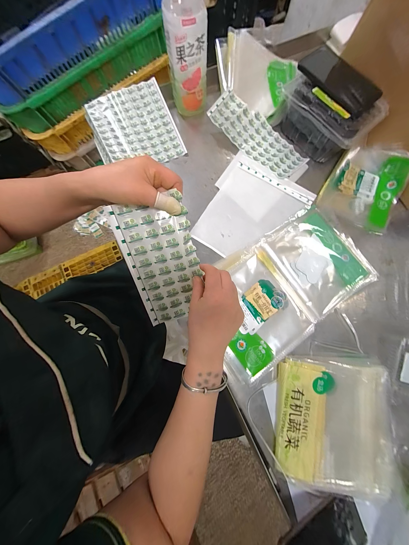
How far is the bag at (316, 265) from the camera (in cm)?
39.3
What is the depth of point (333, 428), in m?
0.316
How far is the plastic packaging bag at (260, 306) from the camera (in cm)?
38.0
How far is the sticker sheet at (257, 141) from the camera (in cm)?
44.9
